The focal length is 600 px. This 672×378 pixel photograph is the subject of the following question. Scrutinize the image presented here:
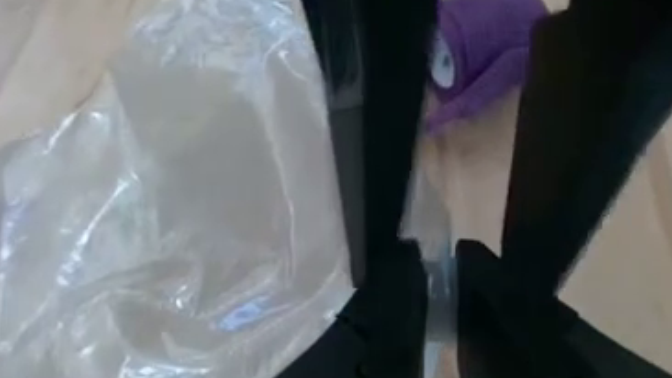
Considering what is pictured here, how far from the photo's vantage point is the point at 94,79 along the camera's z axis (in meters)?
0.295

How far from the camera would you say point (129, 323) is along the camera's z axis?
0.715ft

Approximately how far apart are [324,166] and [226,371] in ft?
0.309

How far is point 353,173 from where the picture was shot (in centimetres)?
10.7

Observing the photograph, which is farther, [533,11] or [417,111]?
[533,11]

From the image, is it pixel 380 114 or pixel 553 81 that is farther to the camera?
pixel 553 81

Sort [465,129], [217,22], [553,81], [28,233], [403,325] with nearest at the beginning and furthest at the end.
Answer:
1. [403,325]
2. [553,81]
3. [28,233]
4. [465,129]
5. [217,22]

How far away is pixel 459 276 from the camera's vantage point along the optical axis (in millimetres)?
91

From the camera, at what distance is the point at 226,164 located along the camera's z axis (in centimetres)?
25.8

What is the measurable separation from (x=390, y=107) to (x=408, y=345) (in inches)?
1.77

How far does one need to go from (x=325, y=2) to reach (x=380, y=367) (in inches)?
3.14

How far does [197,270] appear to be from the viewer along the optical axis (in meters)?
0.230

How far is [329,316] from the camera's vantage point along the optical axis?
219 millimetres

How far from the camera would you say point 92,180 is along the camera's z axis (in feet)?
0.840

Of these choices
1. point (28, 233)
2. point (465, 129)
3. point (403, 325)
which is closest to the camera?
point (403, 325)

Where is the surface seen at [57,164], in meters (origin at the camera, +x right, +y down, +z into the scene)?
(-0.118, -0.011, 0.262)

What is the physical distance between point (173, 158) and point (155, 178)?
12 millimetres

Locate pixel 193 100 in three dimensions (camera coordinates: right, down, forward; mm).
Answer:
(-65, -41, 278)

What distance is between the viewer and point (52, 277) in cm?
23.1

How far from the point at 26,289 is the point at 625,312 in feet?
0.751

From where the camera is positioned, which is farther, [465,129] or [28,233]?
[465,129]

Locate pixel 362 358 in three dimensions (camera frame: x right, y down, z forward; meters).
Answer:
(0.003, 0.018, 0.064)
